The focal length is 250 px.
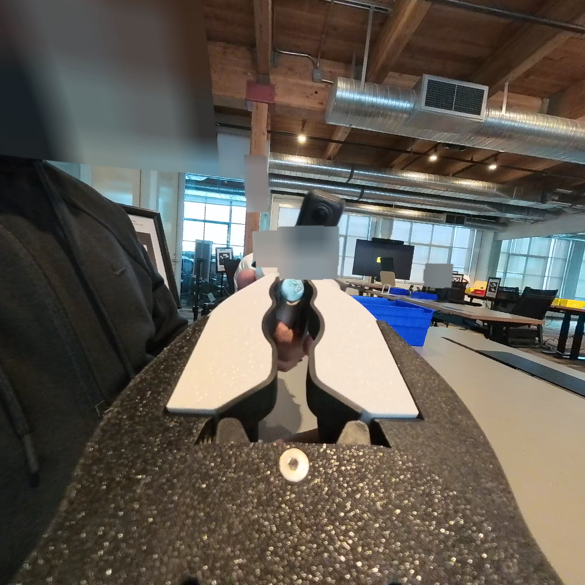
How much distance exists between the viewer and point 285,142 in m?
4.850

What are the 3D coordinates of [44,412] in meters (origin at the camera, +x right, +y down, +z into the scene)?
(-0.154, 0.074, 0.152)

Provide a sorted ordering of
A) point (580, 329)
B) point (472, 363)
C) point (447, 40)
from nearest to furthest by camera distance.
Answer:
point (472, 363), point (447, 40), point (580, 329)

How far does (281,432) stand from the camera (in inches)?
10.48

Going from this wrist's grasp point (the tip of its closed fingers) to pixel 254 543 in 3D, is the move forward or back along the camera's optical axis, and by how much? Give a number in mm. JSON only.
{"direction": "back", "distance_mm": 104}

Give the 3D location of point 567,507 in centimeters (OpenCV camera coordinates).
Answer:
(23.0, 18.0, 20.5)

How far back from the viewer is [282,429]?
0.271m

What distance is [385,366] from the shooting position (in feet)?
0.242

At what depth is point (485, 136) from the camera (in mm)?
2719

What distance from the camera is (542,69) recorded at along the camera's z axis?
276.1 centimetres

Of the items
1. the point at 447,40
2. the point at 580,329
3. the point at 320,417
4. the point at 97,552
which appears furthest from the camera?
the point at 580,329

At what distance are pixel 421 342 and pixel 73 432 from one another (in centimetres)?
69.1

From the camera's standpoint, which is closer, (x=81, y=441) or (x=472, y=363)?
(x=81, y=441)

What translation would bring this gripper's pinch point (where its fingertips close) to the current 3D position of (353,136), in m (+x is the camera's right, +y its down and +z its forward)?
(1.069, -2.740, 4.171)

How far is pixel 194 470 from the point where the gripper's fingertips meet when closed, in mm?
107

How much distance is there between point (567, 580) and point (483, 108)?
11.391 ft

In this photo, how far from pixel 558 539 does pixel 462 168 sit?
20.520 feet

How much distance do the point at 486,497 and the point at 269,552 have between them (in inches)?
1.67

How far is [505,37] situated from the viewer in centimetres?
245.1

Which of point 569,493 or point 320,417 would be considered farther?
point 569,493

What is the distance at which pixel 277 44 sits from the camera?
276.0 cm

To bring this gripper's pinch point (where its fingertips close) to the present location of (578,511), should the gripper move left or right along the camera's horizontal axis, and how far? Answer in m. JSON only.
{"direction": "right", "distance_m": 0.237}

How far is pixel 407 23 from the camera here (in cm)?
204.9

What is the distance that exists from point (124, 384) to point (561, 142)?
14.428ft

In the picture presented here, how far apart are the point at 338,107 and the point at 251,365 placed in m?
3.081

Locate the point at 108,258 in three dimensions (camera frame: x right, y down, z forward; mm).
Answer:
(-194, -36, 260)

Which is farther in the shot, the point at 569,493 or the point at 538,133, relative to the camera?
the point at 538,133
